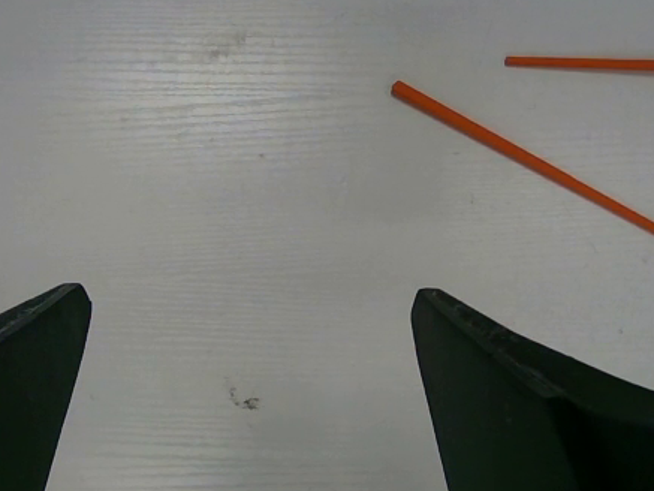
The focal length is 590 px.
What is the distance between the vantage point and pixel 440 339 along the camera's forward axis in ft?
0.43

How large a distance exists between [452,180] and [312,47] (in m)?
0.10

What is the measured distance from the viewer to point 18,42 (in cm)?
29.6

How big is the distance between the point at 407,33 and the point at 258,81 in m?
0.08

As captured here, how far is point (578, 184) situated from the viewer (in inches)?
12.32

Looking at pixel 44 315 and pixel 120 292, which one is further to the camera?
pixel 120 292

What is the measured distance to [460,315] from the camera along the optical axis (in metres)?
0.12

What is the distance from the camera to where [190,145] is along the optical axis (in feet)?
0.99

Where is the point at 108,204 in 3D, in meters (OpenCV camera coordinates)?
(-0.115, -0.022, 0.299)

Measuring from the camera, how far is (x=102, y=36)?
299mm

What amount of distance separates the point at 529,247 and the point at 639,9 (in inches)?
5.42

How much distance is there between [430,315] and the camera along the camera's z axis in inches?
5.55

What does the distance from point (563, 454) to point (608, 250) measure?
26.4cm

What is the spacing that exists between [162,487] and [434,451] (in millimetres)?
143

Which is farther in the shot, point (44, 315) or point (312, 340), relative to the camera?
point (312, 340)

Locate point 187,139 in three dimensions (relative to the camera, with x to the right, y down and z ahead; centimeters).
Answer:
(-7.3, -5.6, 30.2)

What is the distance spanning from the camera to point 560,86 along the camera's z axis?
314 mm

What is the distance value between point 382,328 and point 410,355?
2.0cm

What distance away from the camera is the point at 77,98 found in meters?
0.30

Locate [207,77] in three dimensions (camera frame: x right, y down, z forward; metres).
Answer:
(-0.063, -0.089, 0.303)
